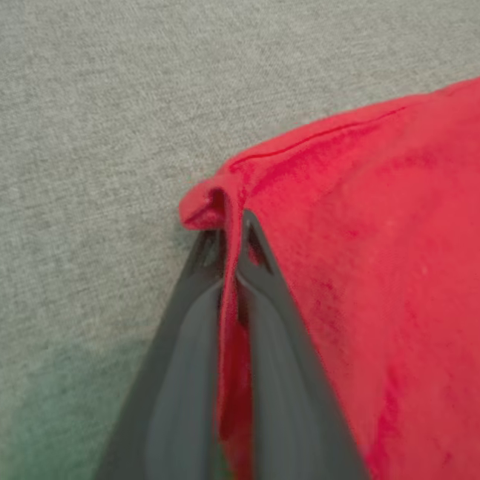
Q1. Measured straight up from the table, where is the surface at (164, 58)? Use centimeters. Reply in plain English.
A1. Its height is 0.0 cm.

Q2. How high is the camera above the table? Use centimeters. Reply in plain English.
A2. The camera is at 9.1 cm.

